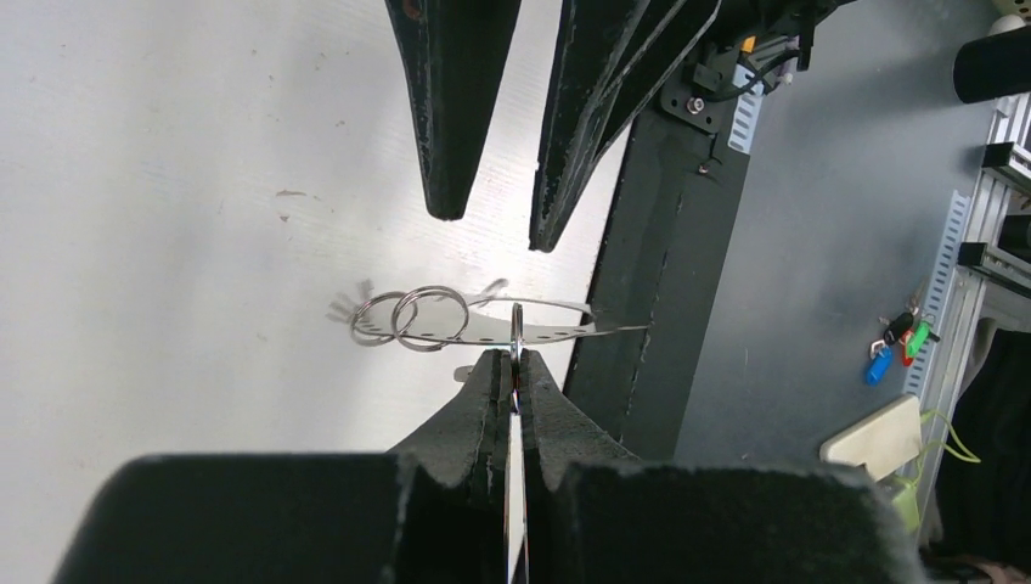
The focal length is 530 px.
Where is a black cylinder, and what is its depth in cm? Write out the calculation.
Position in the image: (993, 57)
Edges: (988, 36), (1000, 97)
Size in the image = √((1000 - 988)² + (97 - 36)²) = 62 px
Physical size ≈ 6.9 cm
Distance from the camera = focal length × physical size / size in the image = 530 × 6.9 / 62 = 59.0 cm
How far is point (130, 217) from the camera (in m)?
0.30
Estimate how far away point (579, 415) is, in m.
0.10
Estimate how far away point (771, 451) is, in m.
0.55
